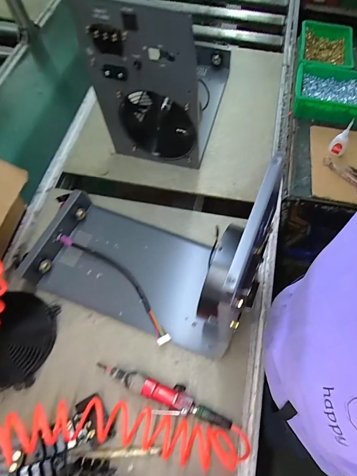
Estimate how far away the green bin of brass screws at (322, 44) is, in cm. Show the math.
Endpoints: (298, 44), (353, 44)
Actual size ≈ 19.2 cm
Apparent size = 353 - 298 = 55 px
Focal length ≈ 290 px
Distance = focal length × actual size / apparent size = 290 × 19.2 / 55 = 101.2 cm
